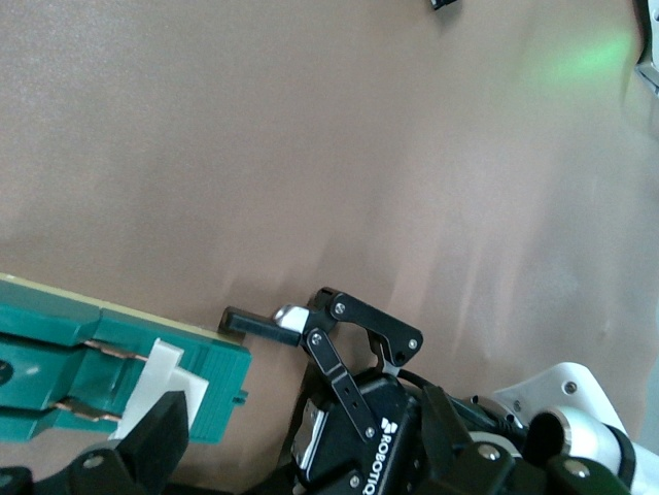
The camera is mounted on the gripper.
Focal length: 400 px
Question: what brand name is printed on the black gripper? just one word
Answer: robotiq

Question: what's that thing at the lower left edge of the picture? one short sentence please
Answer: it's a teal, plastic-looking object with a white t-shaped piece on it.

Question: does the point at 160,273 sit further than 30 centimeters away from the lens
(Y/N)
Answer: N

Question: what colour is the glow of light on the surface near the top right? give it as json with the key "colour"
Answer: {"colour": "green"}

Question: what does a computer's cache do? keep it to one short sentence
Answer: it keeps often-used data close at hand so it can be reached faster.

